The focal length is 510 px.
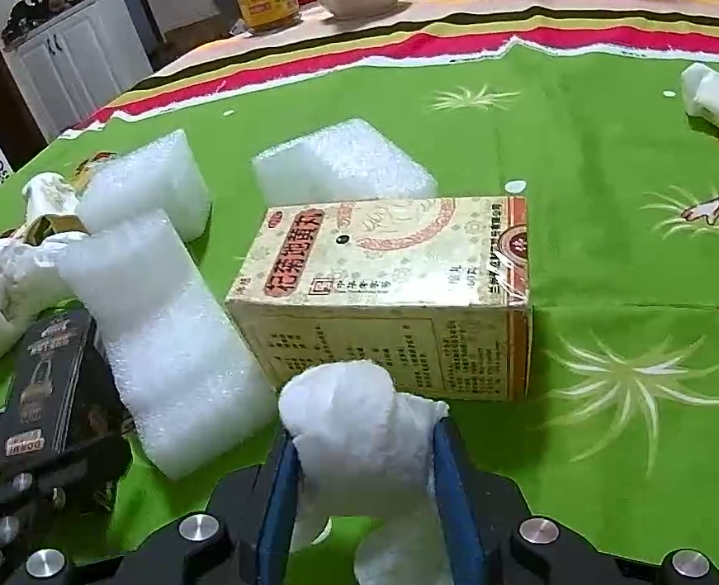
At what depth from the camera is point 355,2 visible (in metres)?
0.605

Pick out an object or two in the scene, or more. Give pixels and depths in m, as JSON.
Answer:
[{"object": "tissue wad", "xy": [358, 433], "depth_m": 0.111}]

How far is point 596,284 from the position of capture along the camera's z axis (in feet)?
0.645

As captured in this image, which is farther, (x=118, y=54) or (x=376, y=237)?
(x=118, y=54)

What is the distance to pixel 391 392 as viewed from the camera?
118 mm

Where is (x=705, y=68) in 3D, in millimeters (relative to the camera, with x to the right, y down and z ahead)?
(230, -152, 258)

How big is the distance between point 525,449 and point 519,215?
3.00 inches

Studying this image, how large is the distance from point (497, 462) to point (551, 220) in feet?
0.432

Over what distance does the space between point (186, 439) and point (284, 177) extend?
0.436ft

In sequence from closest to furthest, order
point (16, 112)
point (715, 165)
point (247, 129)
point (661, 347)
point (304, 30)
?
1. point (661, 347)
2. point (715, 165)
3. point (247, 129)
4. point (304, 30)
5. point (16, 112)

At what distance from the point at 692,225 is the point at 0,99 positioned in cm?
369.6

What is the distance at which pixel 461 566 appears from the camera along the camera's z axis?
0.245 feet

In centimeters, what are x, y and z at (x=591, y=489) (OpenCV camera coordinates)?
(7.1, 6.0, 13.7)

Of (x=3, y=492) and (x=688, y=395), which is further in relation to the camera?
(x=688, y=395)

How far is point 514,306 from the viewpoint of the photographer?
0.450ft

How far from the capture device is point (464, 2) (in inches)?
23.28

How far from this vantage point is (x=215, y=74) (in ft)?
1.948

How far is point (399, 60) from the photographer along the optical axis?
0.449 m
